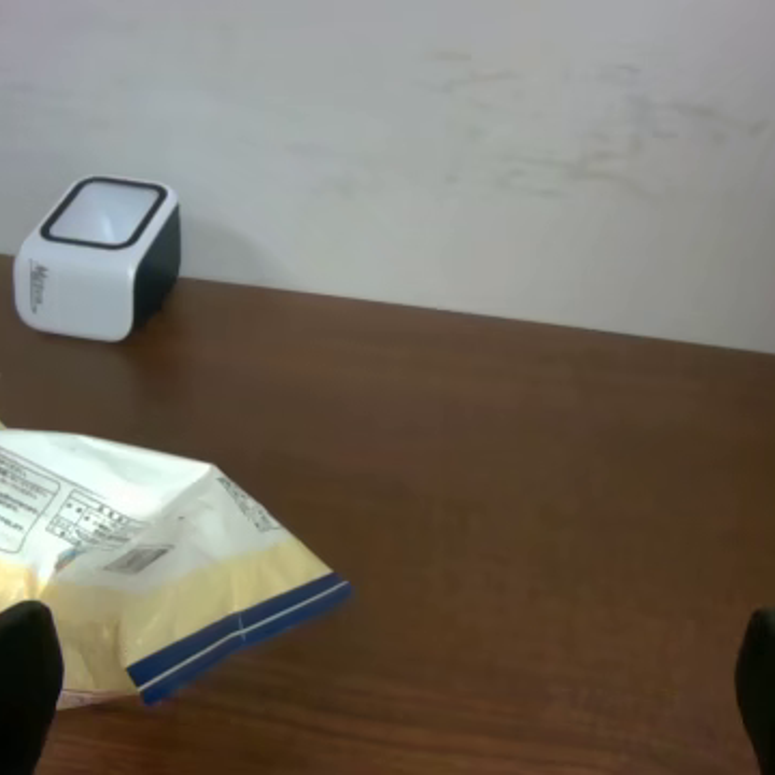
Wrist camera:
Query: How far to the side of the end effector does the barcode near (136,558) lie? Use centimeters. Number only. Count left as positive.
Result: 9.6
Query: Distance the end effector must still advance to come level with the barcode near (136,558)? Use centimeters. Number only.
Result: 13.3
